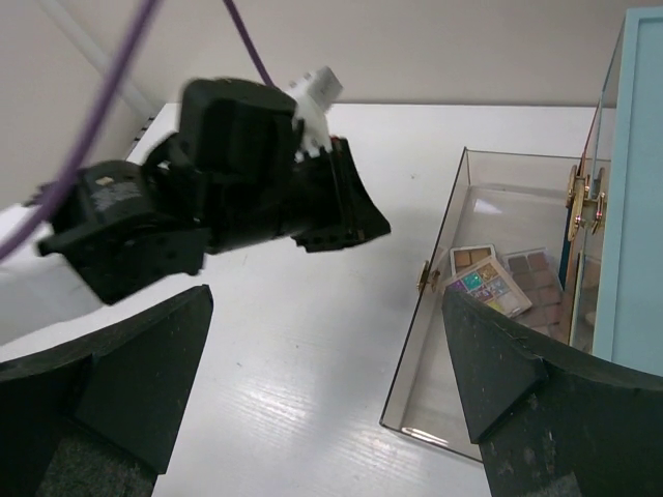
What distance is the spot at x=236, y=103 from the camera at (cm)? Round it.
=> The camera is separated from the spot at x=236, y=103 by 23 centimeters.
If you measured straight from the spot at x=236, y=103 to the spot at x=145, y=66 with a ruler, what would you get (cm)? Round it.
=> The Euclidean distance from the spot at x=236, y=103 to the spot at x=145, y=66 measures 70 centimeters.
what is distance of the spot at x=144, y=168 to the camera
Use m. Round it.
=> The estimated depth of the spot at x=144, y=168 from the camera is 0.26 meters.
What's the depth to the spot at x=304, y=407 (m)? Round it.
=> Relative to the camera, the spot at x=304, y=407 sits at a depth of 0.45 meters.
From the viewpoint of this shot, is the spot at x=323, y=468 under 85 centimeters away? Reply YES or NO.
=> YES
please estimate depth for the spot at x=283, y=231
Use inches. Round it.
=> The depth of the spot at x=283, y=231 is 12 inches.
